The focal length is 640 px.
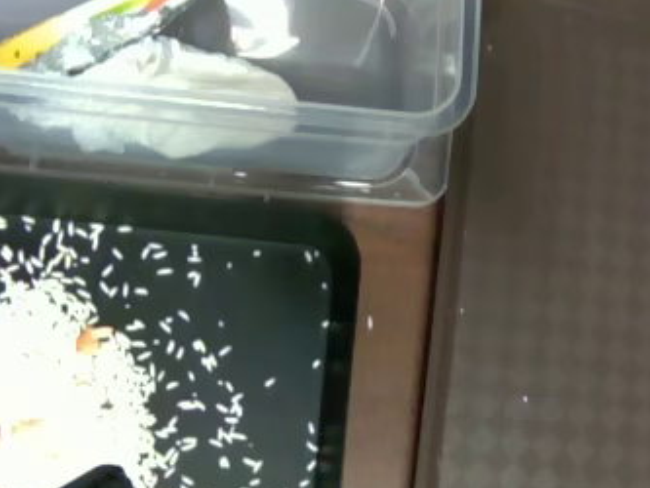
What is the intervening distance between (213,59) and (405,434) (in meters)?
0.205

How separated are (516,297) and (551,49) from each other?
147mm

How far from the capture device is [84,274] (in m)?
0.317

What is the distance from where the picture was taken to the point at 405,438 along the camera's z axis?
12.13 inches

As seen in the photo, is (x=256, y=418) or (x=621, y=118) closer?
(x=256, y=418)

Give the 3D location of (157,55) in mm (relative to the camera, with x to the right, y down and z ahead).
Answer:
(-74, -84, 299)

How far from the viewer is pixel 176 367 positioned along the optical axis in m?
0.310

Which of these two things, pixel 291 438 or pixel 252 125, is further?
pixel 291 438

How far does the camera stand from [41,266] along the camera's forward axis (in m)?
0.317

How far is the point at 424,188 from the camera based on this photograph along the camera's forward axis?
332 mm

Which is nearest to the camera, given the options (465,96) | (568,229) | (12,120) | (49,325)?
(465,96)

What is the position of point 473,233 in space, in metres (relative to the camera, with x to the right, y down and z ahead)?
(0.079, -0.006, 0.331)

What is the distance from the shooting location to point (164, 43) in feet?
0.994

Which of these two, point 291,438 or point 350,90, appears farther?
point 350,90

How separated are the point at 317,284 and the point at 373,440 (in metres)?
0.082

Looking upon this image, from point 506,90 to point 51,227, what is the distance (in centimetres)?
24.6

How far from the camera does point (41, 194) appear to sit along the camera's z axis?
319mm

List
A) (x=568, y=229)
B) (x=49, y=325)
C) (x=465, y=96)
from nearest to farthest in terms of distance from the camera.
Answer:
(x=465, y=96)
(x=49, y=325)
(x=568, y=229)

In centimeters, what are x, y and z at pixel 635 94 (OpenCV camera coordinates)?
(18.2, -8.8, 35.4)

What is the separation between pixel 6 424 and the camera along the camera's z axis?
11.82 inches

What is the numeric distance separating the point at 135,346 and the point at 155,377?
0.057ft

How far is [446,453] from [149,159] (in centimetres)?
20.4

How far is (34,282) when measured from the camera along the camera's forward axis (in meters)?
0.315
